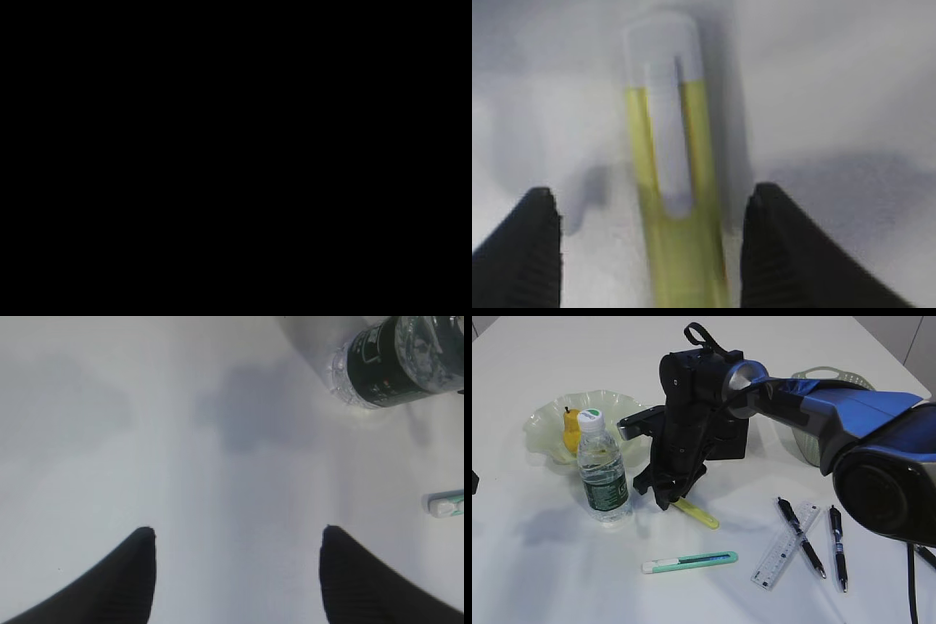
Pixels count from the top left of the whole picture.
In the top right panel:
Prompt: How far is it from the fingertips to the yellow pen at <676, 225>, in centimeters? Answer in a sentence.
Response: Measured at the fingertips, my distance to the yellow pen at <676, 225> is 0.7 cm.

